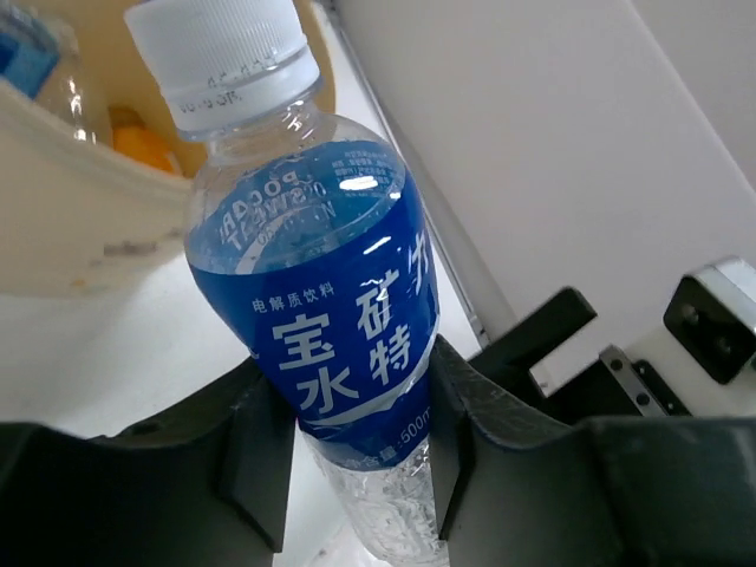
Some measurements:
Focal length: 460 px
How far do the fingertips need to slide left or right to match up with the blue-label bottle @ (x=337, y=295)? 3 mm to the left
